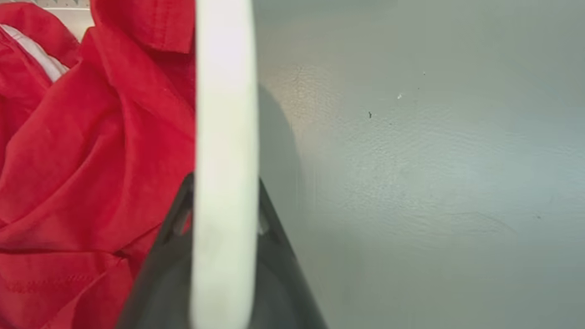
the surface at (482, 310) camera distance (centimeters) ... 21.3
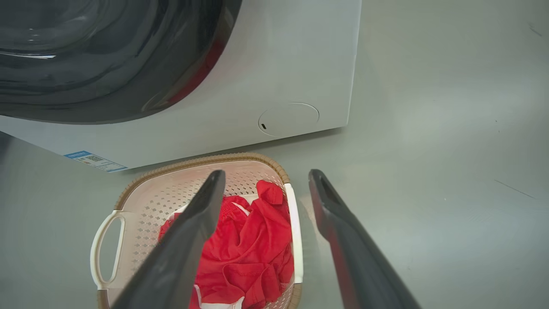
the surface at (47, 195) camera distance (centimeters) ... 68.2
